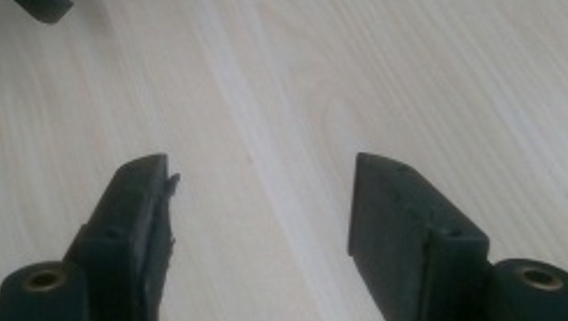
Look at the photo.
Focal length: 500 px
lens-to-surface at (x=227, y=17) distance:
35.3 centimetres
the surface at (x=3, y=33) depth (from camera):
31.8 centimetres
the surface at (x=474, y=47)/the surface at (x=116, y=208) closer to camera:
The surface at (x=116, y=208)
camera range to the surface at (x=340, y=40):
36.2 centimetres
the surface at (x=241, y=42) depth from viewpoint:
34.8 centimetres
